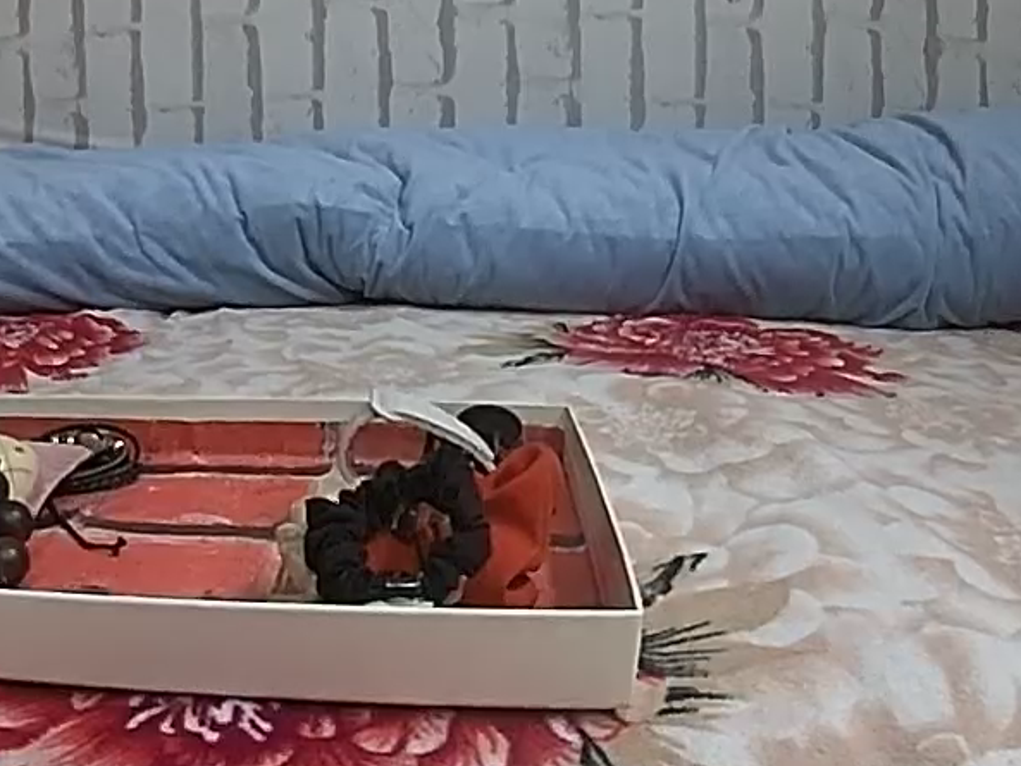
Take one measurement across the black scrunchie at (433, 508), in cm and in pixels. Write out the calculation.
Actual size ≈ 6.1 cm
Opposite edges: (308, 568), (483, 510)
Size in the image = sqrt((483 - 308)^2 + (568 - 510)^2) = 184 px
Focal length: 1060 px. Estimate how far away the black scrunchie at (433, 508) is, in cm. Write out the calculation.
Depth = focal length * actual size / size in the image = 1060 * 6.1 / 184 = 35.1 cm
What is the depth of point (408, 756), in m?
0.315
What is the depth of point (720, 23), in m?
1.221
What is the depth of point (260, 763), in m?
0.307
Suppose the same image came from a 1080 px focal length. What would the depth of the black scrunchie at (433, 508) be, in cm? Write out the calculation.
Depth = focal length * actual size / size in the image = 1080 * 6.1 / 184 = 35.8 cm
